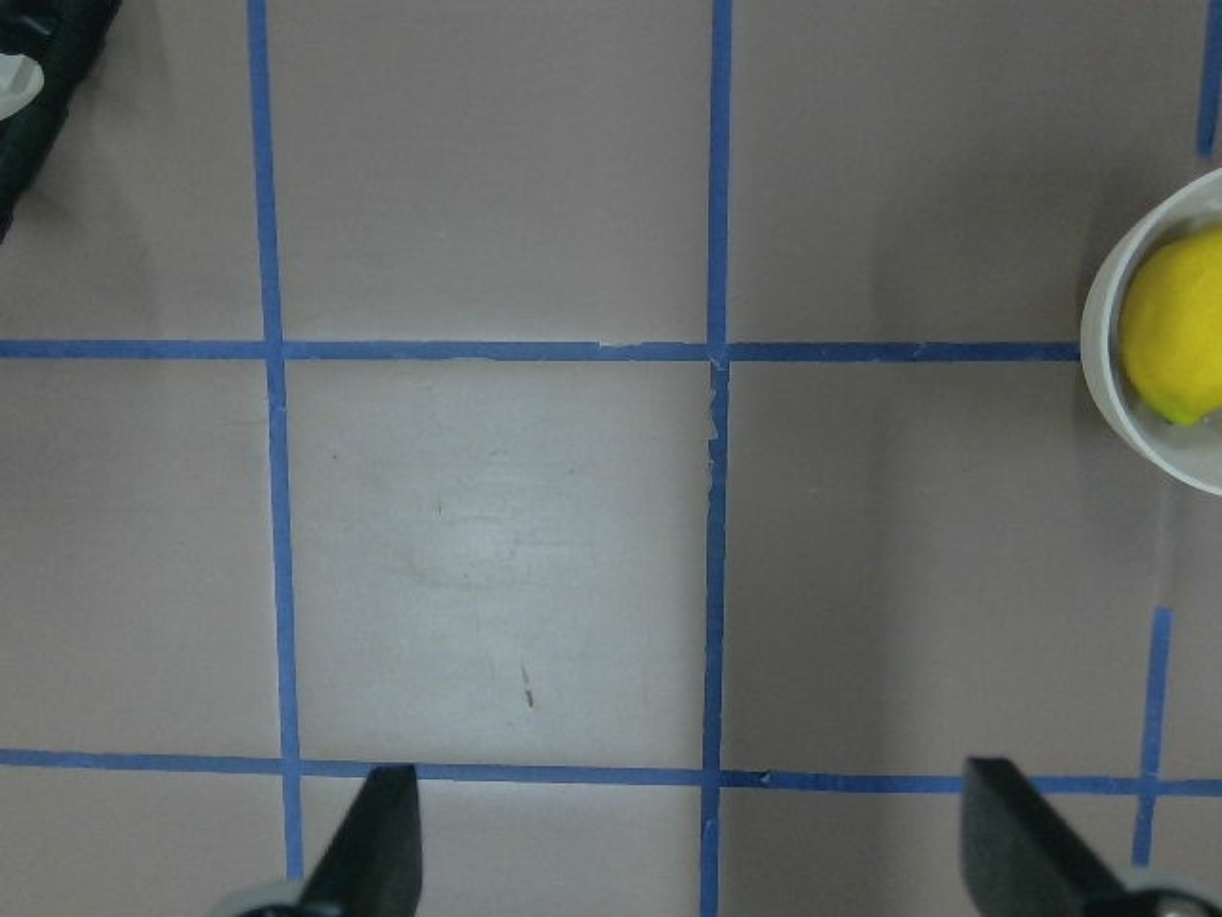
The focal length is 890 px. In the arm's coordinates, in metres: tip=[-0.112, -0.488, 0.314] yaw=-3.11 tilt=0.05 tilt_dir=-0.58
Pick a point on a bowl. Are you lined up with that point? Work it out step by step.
Bowl: at (1104, 362)
Going straight down, the gripper lands at: (667, 517)
Error right in the picture ≈ 0.200 m
Error up in the picture ≈ 0.078 m
Picture right, in the arm's axes = (cos(yaw), sin(yaw)) = (cos(-3.11), sin(-3.11)) = (-1.000, -0.032)
Picture up, in the arm's axes = (-sin(yaw), cos(yaw)) = (0.032, -1.000)
Move = error right · picture right + error up · picture up = 0.200 · (-1.000, -0.032) + 0.078 · (0.032, -1.000) = (-0.198, -0.084) m
Goal = tip + move = (-0.112, -0.488) + (-0.198, -0.084) = (-0.310, -0.572) m
Distance to move = √((-0.198)² + (-0.084)²) = 0.215 m
Lined up (within 0.02 m)? 0.215 ≥ 0.02, so no
